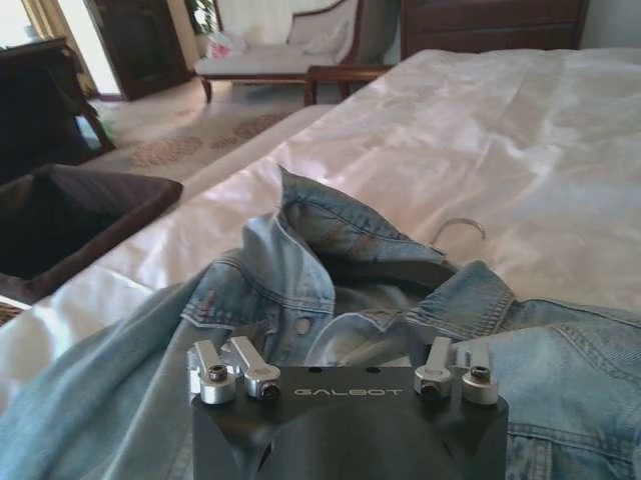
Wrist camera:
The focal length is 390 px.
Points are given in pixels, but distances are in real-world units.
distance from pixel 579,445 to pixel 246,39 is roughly 14.2 ft
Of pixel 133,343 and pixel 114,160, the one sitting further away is pixel 114,160.
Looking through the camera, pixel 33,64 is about 8.2 ft away.
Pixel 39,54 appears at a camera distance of 8.3 ft.
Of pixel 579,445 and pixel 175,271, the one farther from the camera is pixel 175,271.
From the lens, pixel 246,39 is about 12.8 ft away.
